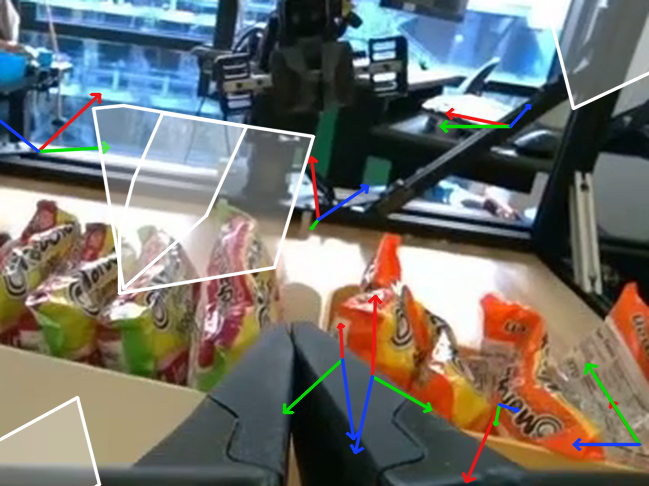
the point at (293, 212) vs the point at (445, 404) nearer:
The point at (445, 404).
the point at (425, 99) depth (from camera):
132.4 cm.
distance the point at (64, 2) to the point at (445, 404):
318.6 cm.
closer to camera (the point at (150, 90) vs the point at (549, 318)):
The point at (549, 318).
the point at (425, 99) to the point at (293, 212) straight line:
69.4 cm.
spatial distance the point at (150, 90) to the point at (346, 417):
325.2 cm.
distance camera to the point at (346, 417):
7.1 cm.
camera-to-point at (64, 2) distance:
284.3 cm.
